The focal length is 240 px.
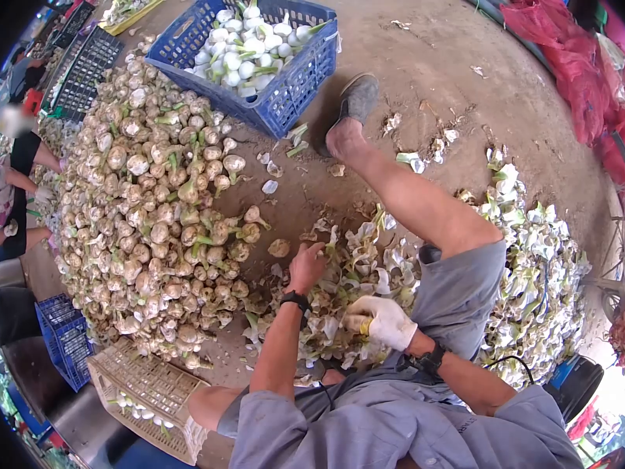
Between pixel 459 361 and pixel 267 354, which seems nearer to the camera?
pixel 459 361

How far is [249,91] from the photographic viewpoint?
1.627ft

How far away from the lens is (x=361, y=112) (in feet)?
1.732

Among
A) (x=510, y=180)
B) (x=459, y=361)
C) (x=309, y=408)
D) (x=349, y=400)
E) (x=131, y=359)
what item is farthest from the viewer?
(x=131, y=359)

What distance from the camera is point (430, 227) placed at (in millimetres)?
396

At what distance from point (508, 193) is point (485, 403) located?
61.8 cm

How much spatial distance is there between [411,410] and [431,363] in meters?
0.087

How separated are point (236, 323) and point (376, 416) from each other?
566 mm

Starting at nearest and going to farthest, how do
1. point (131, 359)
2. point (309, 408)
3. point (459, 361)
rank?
point (459, 361)
point (309, 408)
point (131, 359)

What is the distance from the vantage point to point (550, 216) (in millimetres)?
553

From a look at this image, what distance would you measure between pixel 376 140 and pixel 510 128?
542 mm

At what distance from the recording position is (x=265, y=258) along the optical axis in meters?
0.679

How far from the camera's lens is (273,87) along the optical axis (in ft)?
1.263

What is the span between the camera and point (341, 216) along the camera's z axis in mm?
650

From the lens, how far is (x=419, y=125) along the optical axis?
60.9cm

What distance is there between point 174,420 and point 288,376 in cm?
54.9

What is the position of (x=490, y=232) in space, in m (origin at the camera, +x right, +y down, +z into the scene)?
(0.278, -0.005, 0.302)

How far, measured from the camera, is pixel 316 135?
24.62 inches

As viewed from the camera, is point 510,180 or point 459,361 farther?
point 510,180

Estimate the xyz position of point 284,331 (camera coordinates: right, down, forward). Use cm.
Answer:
(-5.4, 18.5, 43.0)

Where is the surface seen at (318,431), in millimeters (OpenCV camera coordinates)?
(4, 282, 261)

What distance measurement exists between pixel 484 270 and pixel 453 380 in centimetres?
19.4

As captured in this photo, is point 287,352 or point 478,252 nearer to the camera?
point 478,252
